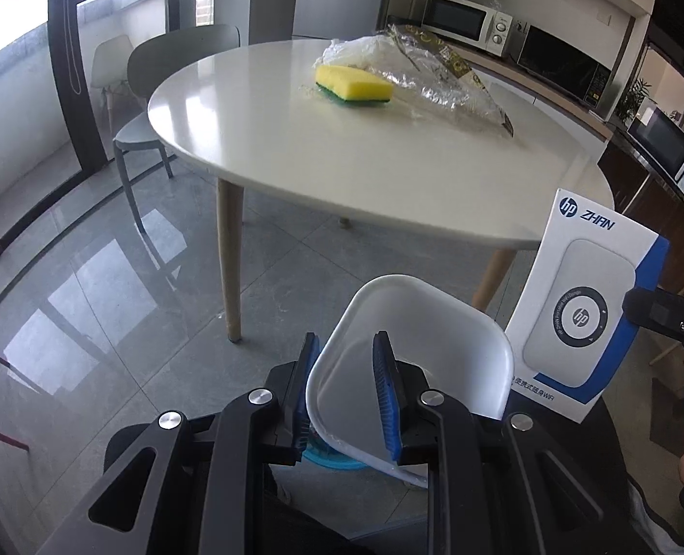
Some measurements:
From the look of it, the spot at pixel (333,522) is 22 inches from the camera.
Between the spot at pixel (533,241) and the spot at pixel (287,244), the object deeper in the scene is the spot at pixel (287,244).
For the spot at pixel (254,111) versus the spot at pixel (132,129), the deeper object is the spot at pixel (132,129).
The estimated depth of the spot at pixel (227,390) from the camera is 30 inches.
Measured from the camera, the spot at pixel (179,292) is 36 inches away.
The distance separating the spot at pixel (333,522) and the spot at pixel (533,241) is roughly 31 inches.
